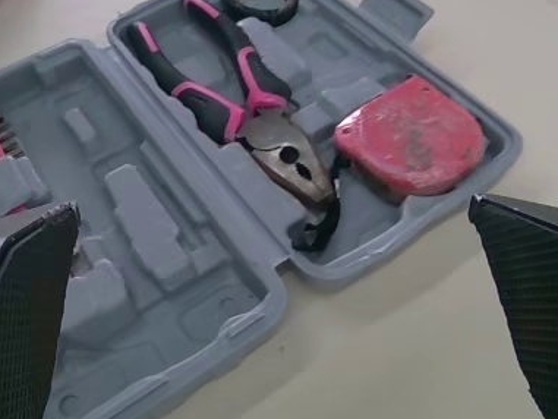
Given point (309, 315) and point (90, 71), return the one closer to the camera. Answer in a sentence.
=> Between point (309, 315) and point (90, 71), the one that comes first in depth is point (309, 315).
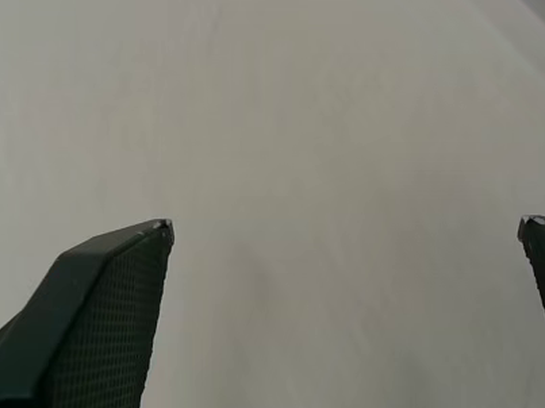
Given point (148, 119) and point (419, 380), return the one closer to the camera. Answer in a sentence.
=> Between point (148, 119) and point (419, 380), the one that comes first in depth is point (419, 380).
